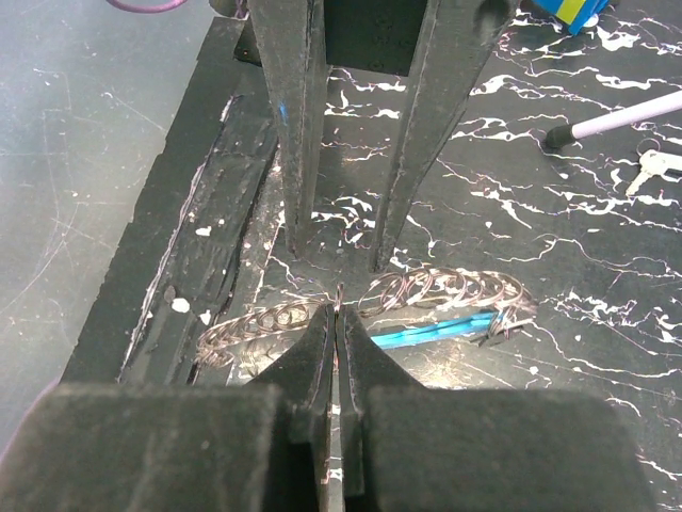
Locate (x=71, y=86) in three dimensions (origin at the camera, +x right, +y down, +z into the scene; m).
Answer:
(-0.317, -0.204, 0.486)

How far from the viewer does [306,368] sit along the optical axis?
0.089m

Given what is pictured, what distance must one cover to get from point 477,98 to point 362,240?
19.6 cm

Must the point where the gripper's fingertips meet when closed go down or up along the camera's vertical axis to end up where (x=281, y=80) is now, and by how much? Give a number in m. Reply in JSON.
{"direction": "up", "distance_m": 0.068}

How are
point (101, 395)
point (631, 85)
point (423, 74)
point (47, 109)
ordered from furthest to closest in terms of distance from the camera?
point (47, 109) > point (631, 85) > point (423, 74) > point (101, 395)

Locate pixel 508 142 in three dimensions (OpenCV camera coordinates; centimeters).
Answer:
(16.8, -11.8, 41.8)

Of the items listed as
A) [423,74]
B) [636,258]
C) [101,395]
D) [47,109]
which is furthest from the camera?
[47,109]

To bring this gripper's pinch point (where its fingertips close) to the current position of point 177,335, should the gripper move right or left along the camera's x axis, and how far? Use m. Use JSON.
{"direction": "left", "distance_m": 0.154}

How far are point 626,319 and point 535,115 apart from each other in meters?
0.215

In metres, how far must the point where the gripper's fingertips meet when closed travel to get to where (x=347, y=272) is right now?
0.246

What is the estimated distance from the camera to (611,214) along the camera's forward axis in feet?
1.278

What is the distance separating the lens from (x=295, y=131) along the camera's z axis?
0.387 ft

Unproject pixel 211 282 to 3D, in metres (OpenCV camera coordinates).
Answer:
(-0.126, 0.021, 0.406)

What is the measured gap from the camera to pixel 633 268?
0.374 m

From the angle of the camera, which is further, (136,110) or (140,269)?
(136,110)

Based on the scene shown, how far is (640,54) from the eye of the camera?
434 mm

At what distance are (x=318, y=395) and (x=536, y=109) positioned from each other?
0.446 m

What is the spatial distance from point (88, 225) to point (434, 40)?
0.437m

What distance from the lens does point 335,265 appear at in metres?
0.398

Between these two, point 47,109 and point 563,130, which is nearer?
point 563,130

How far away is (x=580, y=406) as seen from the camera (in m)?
0.033

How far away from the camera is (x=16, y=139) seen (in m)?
0.472

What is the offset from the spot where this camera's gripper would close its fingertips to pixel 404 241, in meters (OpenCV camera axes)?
(0.061, -0.037, 0.250)

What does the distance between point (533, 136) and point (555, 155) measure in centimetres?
2.9

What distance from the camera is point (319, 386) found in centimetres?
7.8

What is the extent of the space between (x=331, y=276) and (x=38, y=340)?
0.292 meters

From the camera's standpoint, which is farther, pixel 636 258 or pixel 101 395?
pixel 636 258
